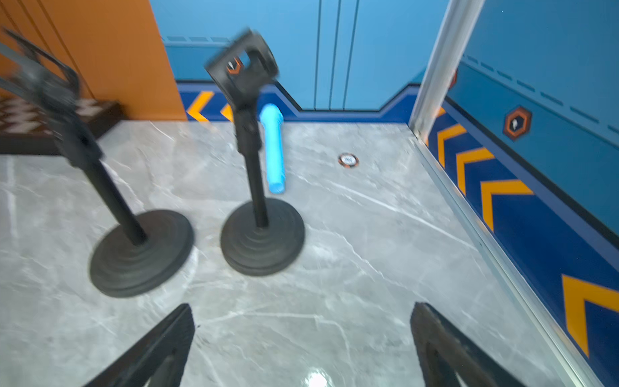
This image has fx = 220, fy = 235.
**Question:** Less than 0.2 m from the camera: is that where the spot at (280, 8) is? Return a boolean.
**Answer:** False

**Question:** For this image, determine the depth of the spot at (546, 116). A rough figure will do.
**Answer:** Approximately 0.31 m.

**Question:** How far back from the lens is the spot at (131, 299)? A rough figure will do.
**Answer:** Approximately 0.25 m.

**Question:** What's the z-distance of the spot at (531, 138) from the camera? A rough figure will do.
**Answer:** Approximately 0.33 m.

